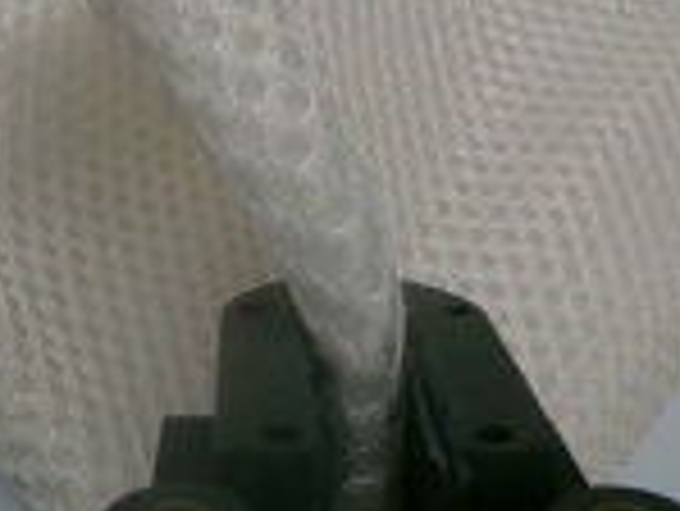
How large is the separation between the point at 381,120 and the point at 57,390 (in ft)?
0.294

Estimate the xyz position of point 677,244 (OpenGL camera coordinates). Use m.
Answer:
(0.064, 0.002, -0.197)

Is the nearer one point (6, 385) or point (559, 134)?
point (6, 385)

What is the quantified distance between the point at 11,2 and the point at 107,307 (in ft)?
0.183

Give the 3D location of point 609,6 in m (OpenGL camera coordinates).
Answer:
(0.059, 0.055, -0.227)

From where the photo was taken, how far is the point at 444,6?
0.674 ft

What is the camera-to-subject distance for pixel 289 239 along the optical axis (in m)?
0.095

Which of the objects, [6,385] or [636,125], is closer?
[6,385]

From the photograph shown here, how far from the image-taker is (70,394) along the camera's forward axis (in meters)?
0.114

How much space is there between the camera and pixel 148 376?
12.3 centimetres

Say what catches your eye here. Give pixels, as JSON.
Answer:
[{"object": "mesh cloth", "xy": [244, 102]}]

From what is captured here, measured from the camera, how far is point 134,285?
13.1 cm

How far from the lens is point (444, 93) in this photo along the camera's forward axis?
193 millimetres

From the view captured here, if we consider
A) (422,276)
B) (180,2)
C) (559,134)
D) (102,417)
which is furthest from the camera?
(559,134)

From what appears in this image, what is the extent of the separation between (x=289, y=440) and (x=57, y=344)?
4.8 cm

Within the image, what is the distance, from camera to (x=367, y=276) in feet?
0.317

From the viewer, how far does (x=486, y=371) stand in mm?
93

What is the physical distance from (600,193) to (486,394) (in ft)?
0.374
